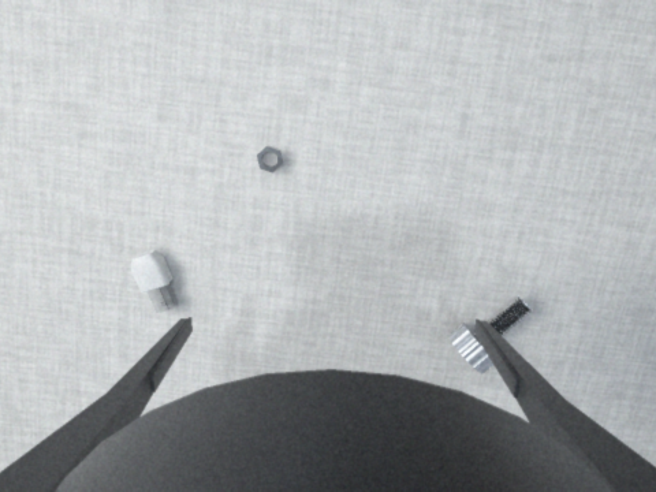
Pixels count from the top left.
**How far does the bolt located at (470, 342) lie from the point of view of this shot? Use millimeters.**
302mm

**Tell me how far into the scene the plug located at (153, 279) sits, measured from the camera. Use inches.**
11.7in

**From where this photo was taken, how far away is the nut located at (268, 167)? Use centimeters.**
28.9cm

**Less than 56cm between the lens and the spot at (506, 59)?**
yes

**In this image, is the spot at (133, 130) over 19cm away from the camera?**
yes

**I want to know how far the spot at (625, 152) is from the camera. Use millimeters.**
298mm

